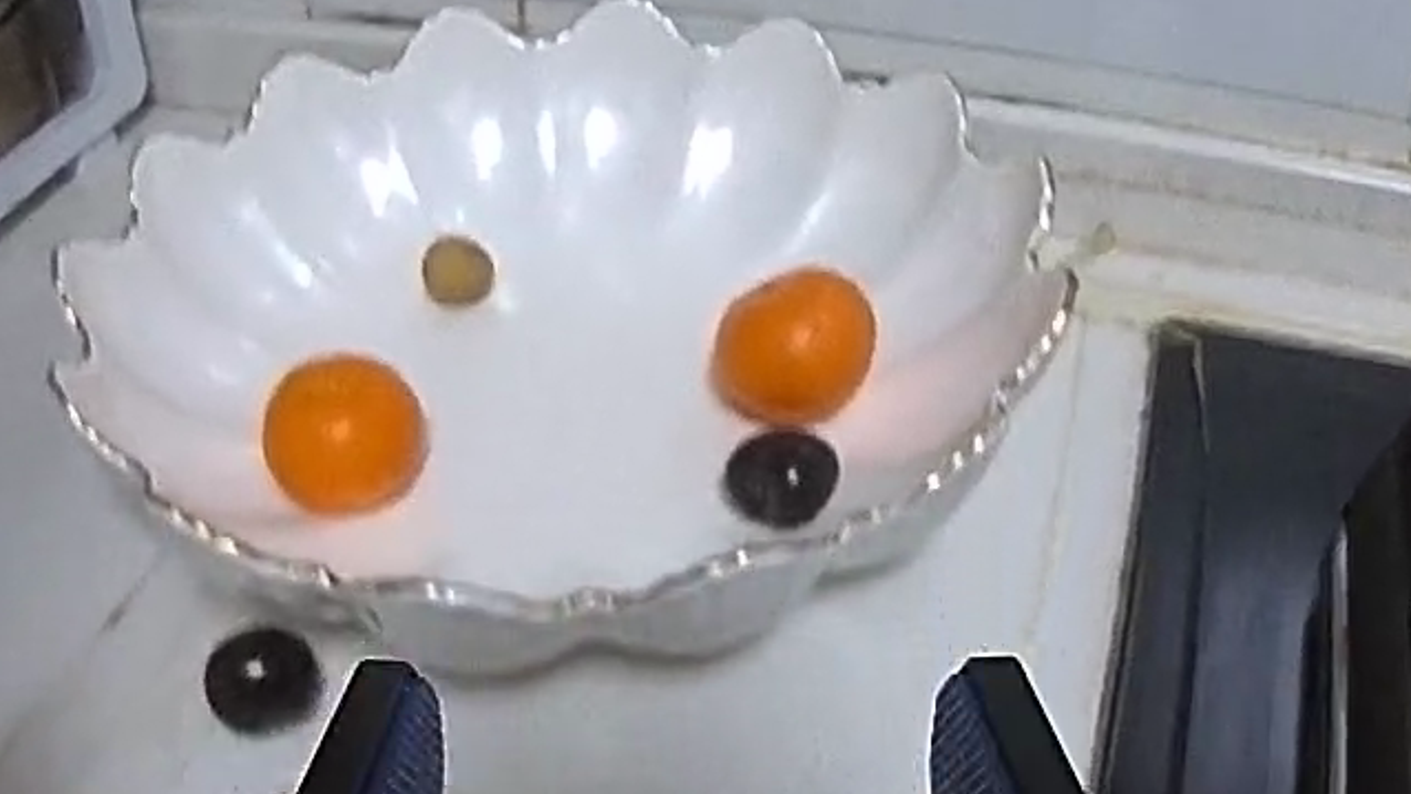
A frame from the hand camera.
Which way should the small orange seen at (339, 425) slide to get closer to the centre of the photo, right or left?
right
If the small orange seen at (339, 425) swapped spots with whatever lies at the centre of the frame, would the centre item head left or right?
left
